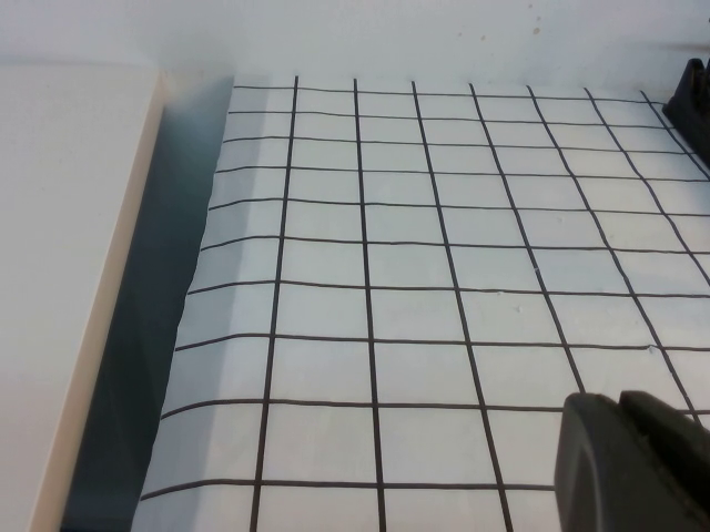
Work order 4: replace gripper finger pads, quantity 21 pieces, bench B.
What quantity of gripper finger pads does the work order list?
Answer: The work order lists 21 pieces.
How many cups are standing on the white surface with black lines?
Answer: None, zero cups.
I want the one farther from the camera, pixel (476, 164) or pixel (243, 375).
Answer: Pixel (476, 164)
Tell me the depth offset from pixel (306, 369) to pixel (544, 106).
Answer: 0.250 m
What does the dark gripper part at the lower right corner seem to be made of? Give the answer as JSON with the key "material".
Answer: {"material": "plastic or rubber"}
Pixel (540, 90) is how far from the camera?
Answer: 0.633 m
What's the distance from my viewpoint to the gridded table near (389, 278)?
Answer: 0.423 m
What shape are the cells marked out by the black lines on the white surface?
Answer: Square or rectangular.
